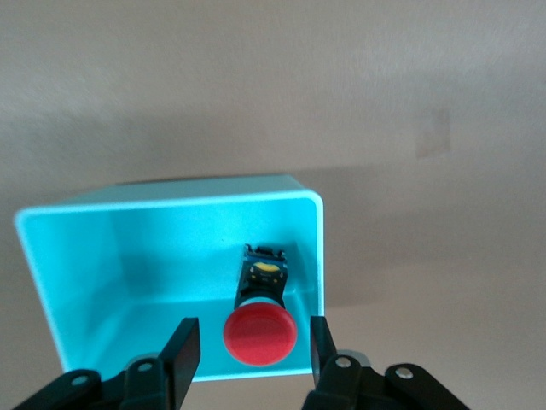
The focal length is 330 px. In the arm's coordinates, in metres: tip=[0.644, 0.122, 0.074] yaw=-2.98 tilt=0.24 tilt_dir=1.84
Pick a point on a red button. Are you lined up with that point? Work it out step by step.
Red button: at (260, 330)
Going straight down, the gripper lands at: (255, 331)
Offset right in the picture ≈ 0.002 m
Offset up in the picture ≈ 0.000 m
Picture right, in the arm's axes = (cos(yaw), sin(yaw)) = (cos(-2.98), sin(-2.98)) = (-0.987, -0.161)
Picture up, in the arm's axes = (-sin(yaw), cos(yaw)) = (0.161, -0.987)
Move = offset right × picture right + offset up × picture up = 0.002 × (-0.987, -0.161) + 0.000 × (0.161, -0.987) = (-0.002, 0.000) m
New position = tip + move = (0.644, 0.122) + (-0.002, 0.000) = (0.642, 0.122) m
Distance to move = √((-0.002)² + 0.000²) = 0.002 m
Lined up (within 0.02 m)? 0.002 < 0.02, so yes
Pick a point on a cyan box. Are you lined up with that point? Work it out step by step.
Cyan box: at (130, 260)
Going straight down, the gripper lands at: (255, 331)
Offset right in the picture ≈ -0.090 m
Offset up in the picture ≈ 0.006 m
Picture right, in the arm's axes = (cos(yaw), sin(yaw)) = (cos(-2.98), sin(-2.98)) = (-0.987, -0.161)
Picture up, in the arm's axes = (-sin(yaw), cos(yaw)) = (0.161, -0.987)
Move = offset right × picture right + offset up × picture up = -0.090 × (-0.987, -0.161) + 0.006 × (0.161, -0.987) = (0.090, 0.009) m
New position = tip + move = (0.644, 0.122) + (0.090, 0.009) = (0.734, 0.131) m
Distance to move = √(0.090² + 0.009²) = 0.090 m
Lined up (within 0.02 m)? 0.090 ≥ 0.02, so no
